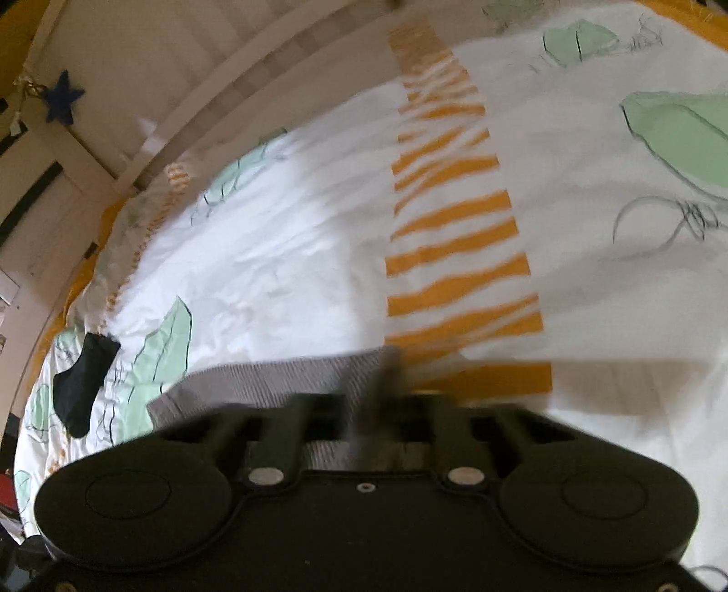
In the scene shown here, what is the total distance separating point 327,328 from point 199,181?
79.4 cm

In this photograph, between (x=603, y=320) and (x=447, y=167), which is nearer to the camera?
(x=603, y=320)

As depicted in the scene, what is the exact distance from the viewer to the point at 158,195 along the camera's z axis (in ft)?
3.11

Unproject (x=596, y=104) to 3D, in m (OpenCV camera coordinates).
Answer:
(0.183, -0.158, 0.194)

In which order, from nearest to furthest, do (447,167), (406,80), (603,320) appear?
(603,320) < (447,167) < (406,80)

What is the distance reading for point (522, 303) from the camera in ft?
0.54

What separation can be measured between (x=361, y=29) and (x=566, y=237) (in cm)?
78.5

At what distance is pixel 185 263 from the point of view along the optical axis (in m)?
0.51

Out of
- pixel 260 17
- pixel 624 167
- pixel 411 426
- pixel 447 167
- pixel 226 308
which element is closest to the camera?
pixel 411 426

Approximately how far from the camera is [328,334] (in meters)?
0.24

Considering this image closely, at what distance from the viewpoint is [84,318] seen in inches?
27.51

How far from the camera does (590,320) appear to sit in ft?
0.44

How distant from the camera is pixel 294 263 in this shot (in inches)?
12.41

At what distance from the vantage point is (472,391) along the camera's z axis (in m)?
0.15

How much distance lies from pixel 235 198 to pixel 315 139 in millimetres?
167

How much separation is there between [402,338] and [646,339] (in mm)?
134

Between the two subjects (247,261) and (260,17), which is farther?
(260,17)

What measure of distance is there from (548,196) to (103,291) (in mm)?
1027

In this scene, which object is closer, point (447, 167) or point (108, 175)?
point (447, 167)

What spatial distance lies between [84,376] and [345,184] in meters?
0.62

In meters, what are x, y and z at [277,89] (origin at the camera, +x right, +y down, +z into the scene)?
(-0.248, -0.566, 0.761)

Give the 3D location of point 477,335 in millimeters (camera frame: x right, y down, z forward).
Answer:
(56, 18, 169)

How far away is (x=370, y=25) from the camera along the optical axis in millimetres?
615
